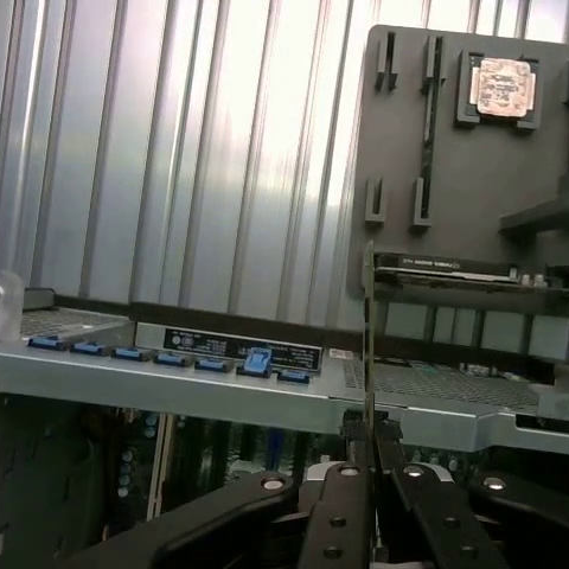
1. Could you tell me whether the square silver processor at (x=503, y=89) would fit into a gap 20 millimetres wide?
nope
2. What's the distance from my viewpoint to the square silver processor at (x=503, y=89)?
354 millimetres
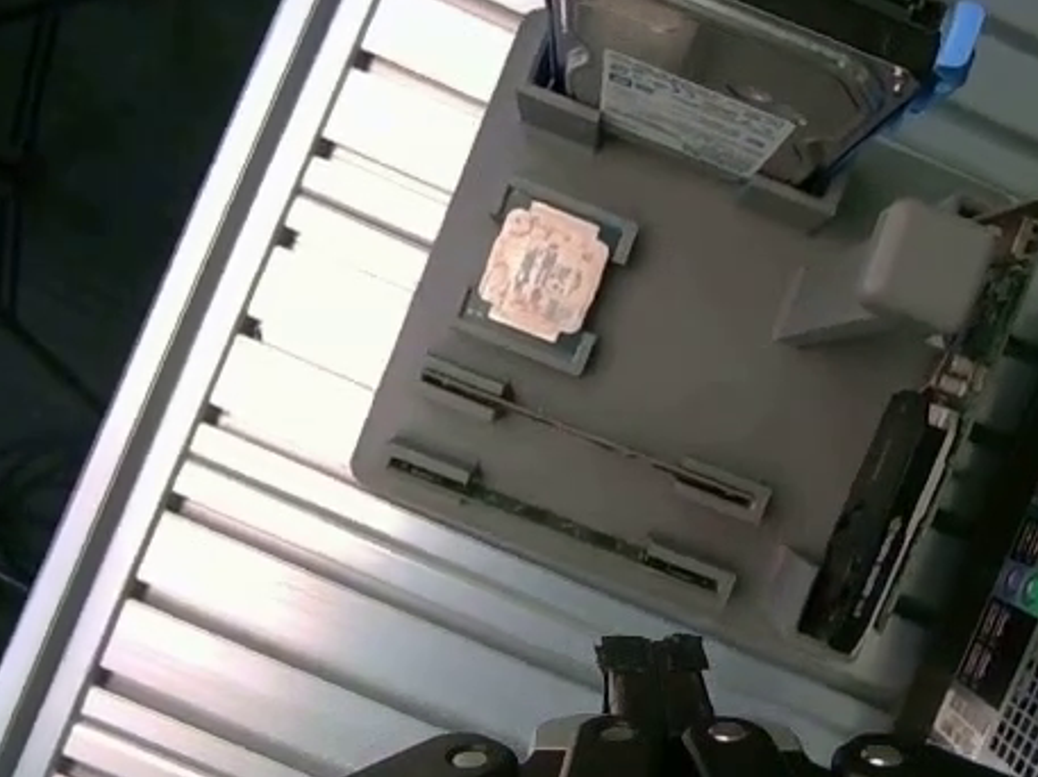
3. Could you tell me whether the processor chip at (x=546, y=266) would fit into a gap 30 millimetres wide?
nope
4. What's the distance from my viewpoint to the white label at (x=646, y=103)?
299 millimetres
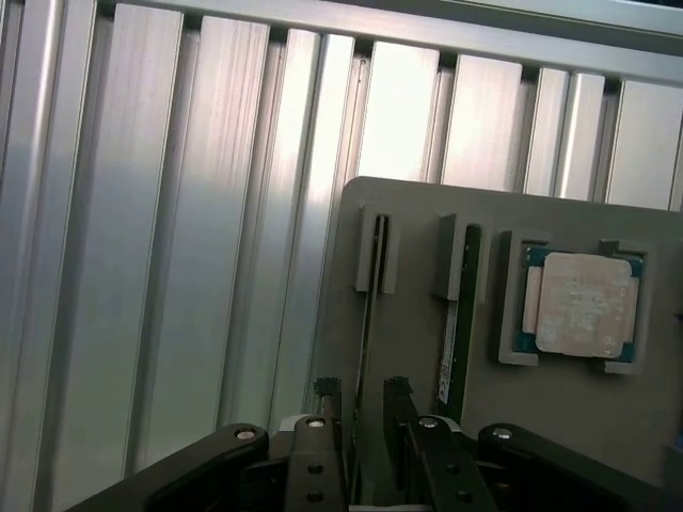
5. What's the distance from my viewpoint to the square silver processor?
176 millimetres
